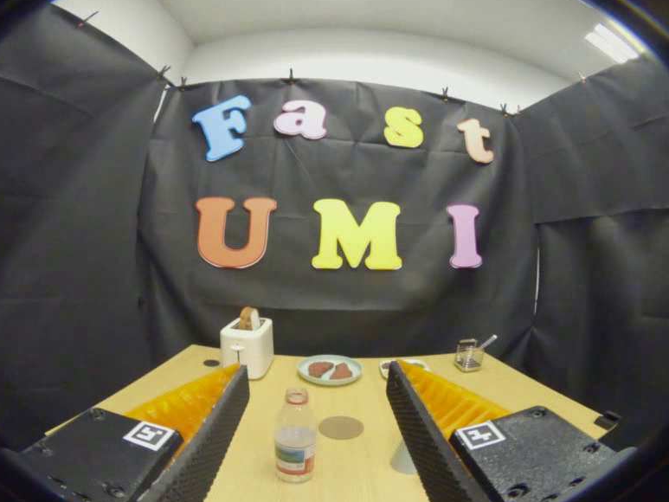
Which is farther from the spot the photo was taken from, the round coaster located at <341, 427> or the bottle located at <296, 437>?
The round coaster

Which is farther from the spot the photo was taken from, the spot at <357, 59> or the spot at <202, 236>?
The spot at <357, 59>

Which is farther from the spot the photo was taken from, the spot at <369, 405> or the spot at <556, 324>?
The spot at <556, 324>

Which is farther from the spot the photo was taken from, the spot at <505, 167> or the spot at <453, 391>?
The spot at <505, 167>

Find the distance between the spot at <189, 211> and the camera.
About 1.060 m

